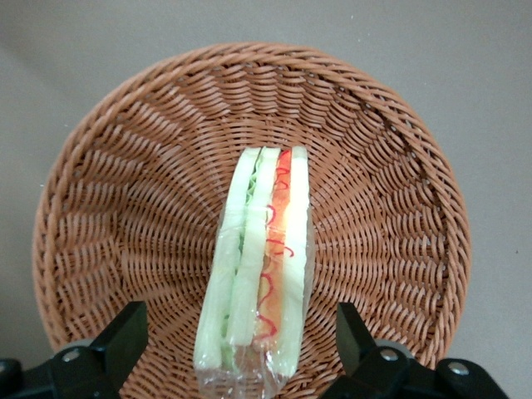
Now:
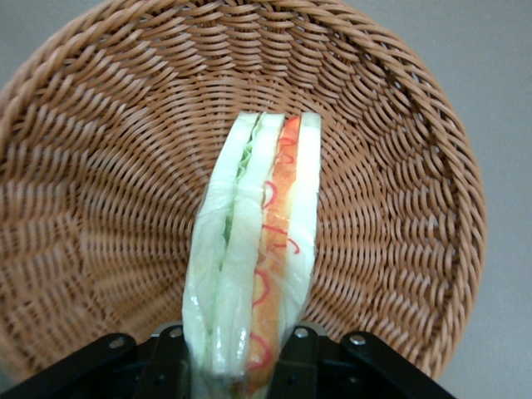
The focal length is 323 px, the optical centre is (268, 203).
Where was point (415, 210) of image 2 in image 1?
[410, 231]
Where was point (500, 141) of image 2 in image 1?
[485, 168]
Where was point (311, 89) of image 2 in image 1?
[319, 128]
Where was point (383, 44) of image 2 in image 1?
[381, 97]
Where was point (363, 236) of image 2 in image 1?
[366, 253]
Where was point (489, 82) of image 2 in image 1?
[473, 117]
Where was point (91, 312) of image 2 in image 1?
hidden
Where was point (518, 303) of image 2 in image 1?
[505, 310]
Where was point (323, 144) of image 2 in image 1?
[331, 174]
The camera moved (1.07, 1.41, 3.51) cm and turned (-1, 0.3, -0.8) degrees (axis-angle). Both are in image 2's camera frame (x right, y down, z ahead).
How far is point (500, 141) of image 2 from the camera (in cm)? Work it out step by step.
Match in image 1: (485, 168)
Lens distortion: small
With the camera's turn undone = (485, 168) rotated by (1, -0.3, 0.8) degrees = (483, 165)
Disparity in y = 165 - 141 = 24 px
Pixels from centre = 165 - 203 = -38 px
Depth = (focal length * move down - pixels from centre * move ahead) / disparity = (323 * 1.41 - (-38) * 3.51) / 24 = (455.43 - (-133.38)) / 24 = 588.81 / 24 = 24.5 cm
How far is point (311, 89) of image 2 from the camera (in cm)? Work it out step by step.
Match in image 1: (319, 128)
Lens distortion: small
With the camera's turn undone = (319, 128) rotated by (1, -0.3, 0.8) degrees = (319, 123)
Disparity in y = 123 - 89 = 34 px
Pixels from centre = 123 - 203 = -80 px
Depth = (focal length * move down - pixels from centre * move ahead) / disparity = (323 * 1.41 - (-80) * 3.51) / 34 = (455.43 - (-280.8)) / 34 = 736.23 / 34 = 21.7 cm
